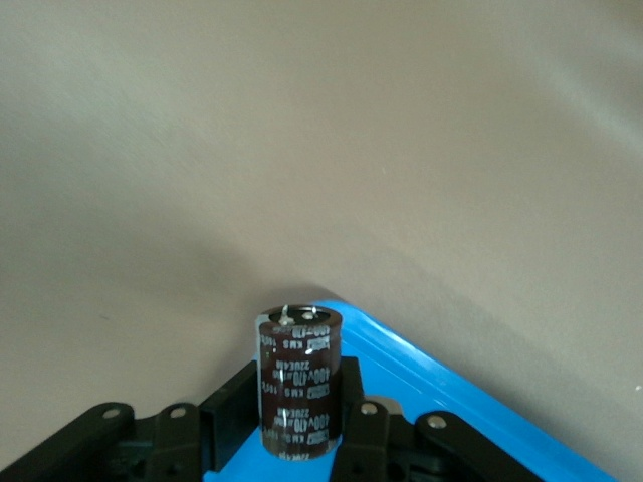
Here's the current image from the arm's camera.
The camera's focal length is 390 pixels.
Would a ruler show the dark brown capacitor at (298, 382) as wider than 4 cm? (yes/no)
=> No
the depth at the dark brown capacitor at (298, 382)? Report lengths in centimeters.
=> 12.7 cm.
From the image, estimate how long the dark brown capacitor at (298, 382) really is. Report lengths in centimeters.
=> Best guess, 5.2 cm.
